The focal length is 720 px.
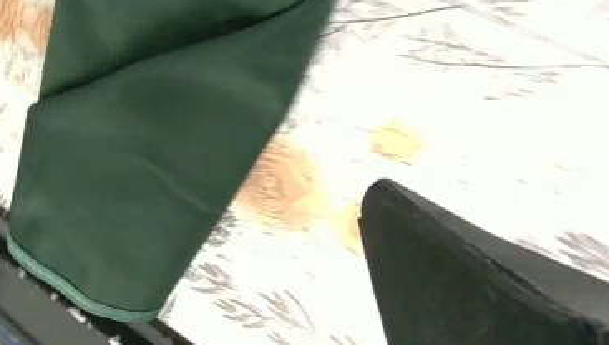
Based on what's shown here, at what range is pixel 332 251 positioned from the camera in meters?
0.282

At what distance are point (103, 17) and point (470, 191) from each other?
0.451 ft

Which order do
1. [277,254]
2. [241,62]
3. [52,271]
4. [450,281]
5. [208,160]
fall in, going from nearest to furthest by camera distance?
[450,281]
[241,62]
[208,160]
[277,254]
[52,271]

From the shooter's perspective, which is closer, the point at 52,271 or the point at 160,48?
the point at 160,48

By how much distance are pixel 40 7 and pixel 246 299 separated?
0.151m

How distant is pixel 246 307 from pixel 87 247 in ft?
0.240

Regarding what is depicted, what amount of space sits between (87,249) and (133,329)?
0.077 meters

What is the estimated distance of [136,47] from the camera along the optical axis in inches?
9.79

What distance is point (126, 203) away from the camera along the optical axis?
0.282m

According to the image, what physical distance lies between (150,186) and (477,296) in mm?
190

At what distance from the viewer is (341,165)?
0.261m

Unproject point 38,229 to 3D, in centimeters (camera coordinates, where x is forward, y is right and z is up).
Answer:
(30.7, -11.8, -2.6)

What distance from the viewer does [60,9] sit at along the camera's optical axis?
0.253 m

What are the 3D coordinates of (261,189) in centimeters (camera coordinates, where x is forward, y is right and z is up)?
(28.1, -1.7, -0.7)

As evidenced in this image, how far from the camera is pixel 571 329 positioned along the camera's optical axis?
0.270 ft

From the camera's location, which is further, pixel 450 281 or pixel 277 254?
pixel 277 254

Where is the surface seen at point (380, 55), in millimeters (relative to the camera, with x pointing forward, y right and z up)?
(234, 23, 37)

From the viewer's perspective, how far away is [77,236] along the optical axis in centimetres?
29.9

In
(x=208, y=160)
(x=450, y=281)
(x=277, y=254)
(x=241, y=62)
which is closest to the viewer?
(x=450, y=281)

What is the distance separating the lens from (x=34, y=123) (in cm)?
28.3

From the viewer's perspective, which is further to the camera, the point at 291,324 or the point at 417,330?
the point at 291,324

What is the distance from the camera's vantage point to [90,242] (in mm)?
297
